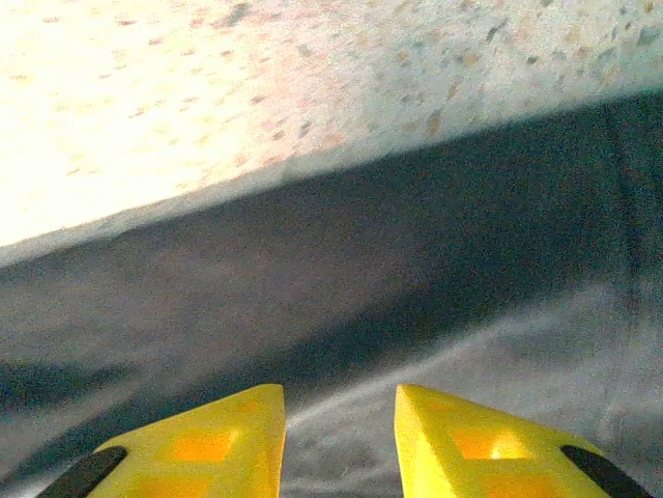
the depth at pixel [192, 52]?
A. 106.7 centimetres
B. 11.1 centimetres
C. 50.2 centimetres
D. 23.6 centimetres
B

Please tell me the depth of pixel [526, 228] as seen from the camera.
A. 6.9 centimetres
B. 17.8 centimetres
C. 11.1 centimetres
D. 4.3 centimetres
C

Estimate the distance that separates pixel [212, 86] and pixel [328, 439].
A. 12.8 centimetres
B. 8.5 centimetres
A

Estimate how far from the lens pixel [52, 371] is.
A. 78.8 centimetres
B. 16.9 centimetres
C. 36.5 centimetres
B

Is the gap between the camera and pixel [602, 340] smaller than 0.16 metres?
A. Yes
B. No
A

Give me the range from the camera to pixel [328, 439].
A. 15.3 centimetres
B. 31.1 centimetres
A

